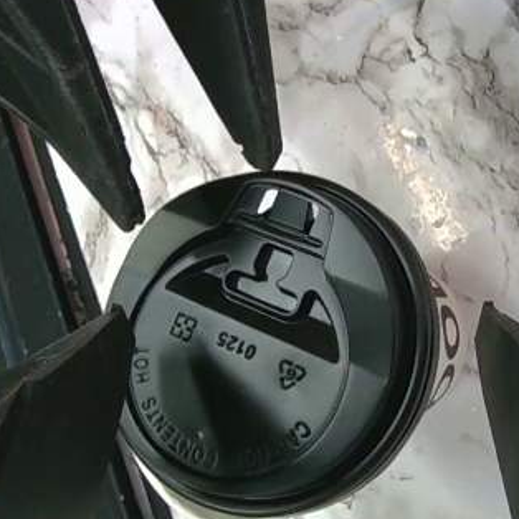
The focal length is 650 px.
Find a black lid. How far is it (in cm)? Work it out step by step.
Location: (275, 295)
Opposite edges: (264, 176), (290, 512)
Apparent span = sqrt((290 - 264)^2 + (512 - 176)^2) = 337 px
Physical span ≈ 7.9 cm
Distance from the camera = focal length * physical span / apparent span = 650 * 7.9 / 337 = 15.2 cm
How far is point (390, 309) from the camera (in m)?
0.144
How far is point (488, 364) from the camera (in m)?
0.138
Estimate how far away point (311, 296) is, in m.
0.152
